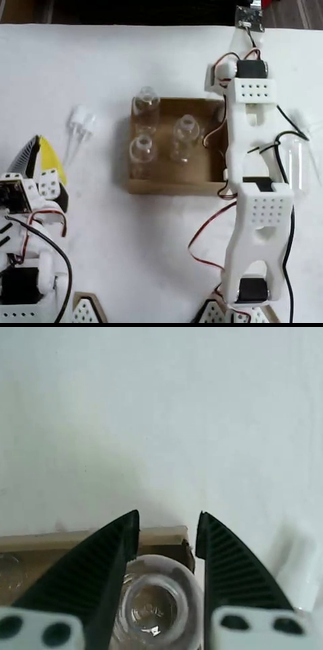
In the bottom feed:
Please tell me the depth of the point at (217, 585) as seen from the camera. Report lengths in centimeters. 9.3 centimeters.
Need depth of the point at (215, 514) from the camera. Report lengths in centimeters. 20.2 centimeters.
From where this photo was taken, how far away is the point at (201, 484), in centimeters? 20.5 centimeters.
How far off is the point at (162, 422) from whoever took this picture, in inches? 8.3 inches.
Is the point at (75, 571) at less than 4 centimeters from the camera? No.
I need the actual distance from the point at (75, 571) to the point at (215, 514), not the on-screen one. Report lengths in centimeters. 12.2 centimeters.
